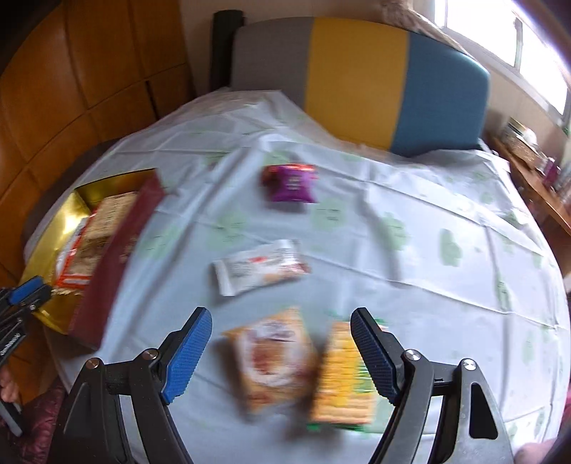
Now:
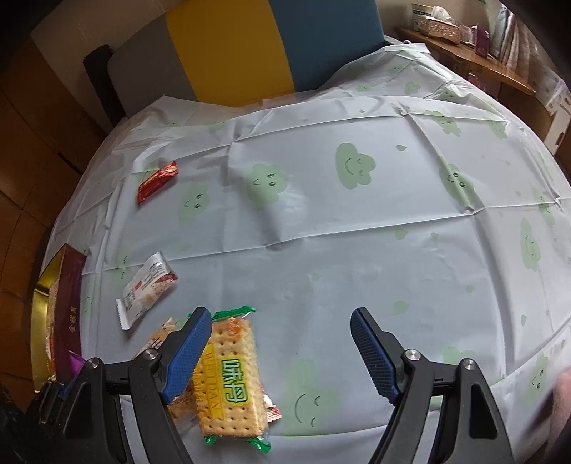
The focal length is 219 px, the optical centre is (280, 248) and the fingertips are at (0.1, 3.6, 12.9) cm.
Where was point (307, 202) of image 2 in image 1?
[419, 262]
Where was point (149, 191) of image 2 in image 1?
[279, 177]
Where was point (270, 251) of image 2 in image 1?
[390, 285]
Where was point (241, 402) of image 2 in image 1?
[367, 392]
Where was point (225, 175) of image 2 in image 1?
[359, 206]
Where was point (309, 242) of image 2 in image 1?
[417, 291]
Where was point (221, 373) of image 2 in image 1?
[356, 366]
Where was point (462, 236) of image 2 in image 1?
[494, 325]
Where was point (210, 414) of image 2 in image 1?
[335, 402]
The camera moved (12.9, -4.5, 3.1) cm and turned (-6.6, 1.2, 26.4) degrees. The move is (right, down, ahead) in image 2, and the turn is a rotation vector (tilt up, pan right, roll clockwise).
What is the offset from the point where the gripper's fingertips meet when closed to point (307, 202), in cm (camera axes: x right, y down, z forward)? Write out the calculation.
Match in image 1: (419, 262)
Lens distortion: too large to triangulate
Estimated depth ≈ 20.7 cm
Right of the camera = (x − centre x) × depth / focal length = (307 − 280) × 20.7 / 219 = 2.6 cm
Down from the camera = (y − centre y) × depth / focal length = (202 − 248) × 20.7 / 219 = -4.3 cm
Offset = (right, down, depth) − fingertips = (2.6, -4.3, 20.7) − (0.1, 3.6, 12.9) = (2.5, -7.9, 7.8) cm
Would the fingertips close on that exact spot? no
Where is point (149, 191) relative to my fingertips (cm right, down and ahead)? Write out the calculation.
Match in image 1: (279, 177)
Lens distortion: too large to triangulate
Estimated depth ≈ 27.1 cm
Right of the camera ≈ -19.1 cm
Down from the camera ≈ -8.4 cm
Offset = (right, down, depth) − fingertips = (-19.1, -8.4, 27.1) − (0.1, 3.6, 12.9) = (-19.2, -12.0, 14.2) cm
Would the fingertips close on that exact spot? no
